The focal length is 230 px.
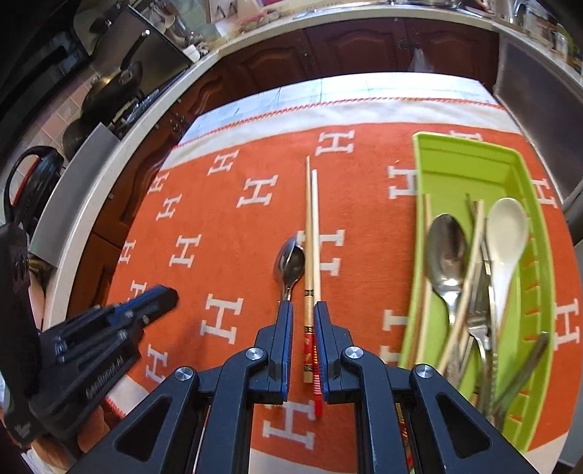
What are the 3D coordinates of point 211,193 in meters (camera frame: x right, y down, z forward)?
(-0.114, -0.063, 0.309)

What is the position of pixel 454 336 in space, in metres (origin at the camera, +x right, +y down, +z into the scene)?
(0.112, 0.067, 0.117)

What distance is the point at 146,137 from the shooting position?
1.566 ft

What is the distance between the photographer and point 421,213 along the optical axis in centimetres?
13.8

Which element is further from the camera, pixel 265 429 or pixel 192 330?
pixel 192 330

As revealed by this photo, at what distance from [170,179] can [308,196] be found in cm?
30.1

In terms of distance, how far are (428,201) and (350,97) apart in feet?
0.795

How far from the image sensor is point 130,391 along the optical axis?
0.203m

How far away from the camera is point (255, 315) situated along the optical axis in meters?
0.199

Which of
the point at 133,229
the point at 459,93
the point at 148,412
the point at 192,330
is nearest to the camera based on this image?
the point at 148,412

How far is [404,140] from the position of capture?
0.770 ft

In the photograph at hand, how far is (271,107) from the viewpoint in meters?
0.386

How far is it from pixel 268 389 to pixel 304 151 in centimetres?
27.1

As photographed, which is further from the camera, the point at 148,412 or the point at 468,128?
the point at 468,128

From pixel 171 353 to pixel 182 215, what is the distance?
0.633ft

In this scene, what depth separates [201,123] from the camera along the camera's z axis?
0.483m

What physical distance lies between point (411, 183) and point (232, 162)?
0.248 meters

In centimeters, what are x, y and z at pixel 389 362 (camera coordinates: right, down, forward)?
(7.2, 9.3, 14.1)

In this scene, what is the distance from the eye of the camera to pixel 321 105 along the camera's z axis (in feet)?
1.064

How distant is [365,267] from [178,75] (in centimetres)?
94.5

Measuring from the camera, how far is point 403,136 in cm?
23.8

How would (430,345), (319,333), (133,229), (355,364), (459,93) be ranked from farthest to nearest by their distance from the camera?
(133,229)
(459,93)
(430,345)
(319,333)
(355,364)

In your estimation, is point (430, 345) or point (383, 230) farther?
point (383, 230)
